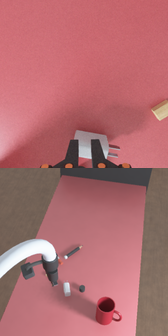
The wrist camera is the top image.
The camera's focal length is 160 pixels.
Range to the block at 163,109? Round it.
23cm.

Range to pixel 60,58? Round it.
22cm.

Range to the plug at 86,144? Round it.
21cm.

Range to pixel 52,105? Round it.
23cm.

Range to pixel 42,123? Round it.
24cm.

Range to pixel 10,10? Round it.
20cm.

